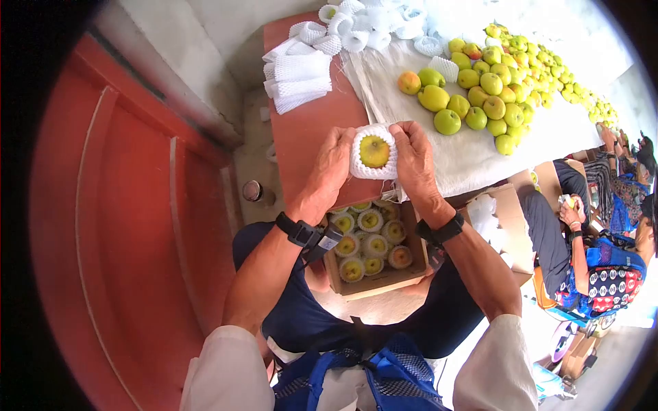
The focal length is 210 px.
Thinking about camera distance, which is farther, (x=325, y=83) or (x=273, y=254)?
(x=325, y=83)

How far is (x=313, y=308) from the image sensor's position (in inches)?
16.88

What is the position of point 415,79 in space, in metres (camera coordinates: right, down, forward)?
(0.160, -0.320, 0.414)

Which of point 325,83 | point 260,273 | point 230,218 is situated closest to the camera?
point 260,273

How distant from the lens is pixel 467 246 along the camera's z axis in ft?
0.940

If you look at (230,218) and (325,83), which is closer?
(325,83)

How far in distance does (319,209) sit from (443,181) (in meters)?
0.283

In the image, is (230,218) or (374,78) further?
(230,218)

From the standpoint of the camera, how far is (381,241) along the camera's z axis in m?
0.698

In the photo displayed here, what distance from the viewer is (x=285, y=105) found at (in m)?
0.437

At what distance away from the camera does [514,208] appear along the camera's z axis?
63.0cm

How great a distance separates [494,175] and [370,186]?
1.053ft

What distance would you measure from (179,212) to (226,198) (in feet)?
1.046

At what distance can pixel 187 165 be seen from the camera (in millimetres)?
502

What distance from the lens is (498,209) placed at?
0.730 metres

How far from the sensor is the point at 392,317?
0.807m

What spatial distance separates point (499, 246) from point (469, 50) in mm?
791

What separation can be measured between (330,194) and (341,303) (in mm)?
618

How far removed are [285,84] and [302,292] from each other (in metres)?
0.453

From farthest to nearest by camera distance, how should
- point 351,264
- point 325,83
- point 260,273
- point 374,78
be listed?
point 351,264, point 374,78, point 325,83, point 260,273

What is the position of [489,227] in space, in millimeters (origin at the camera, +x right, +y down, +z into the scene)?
(580, 60, 727)

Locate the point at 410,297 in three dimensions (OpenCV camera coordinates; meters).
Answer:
(0.255, 0.350, 0.792)

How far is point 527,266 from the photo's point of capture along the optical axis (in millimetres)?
598
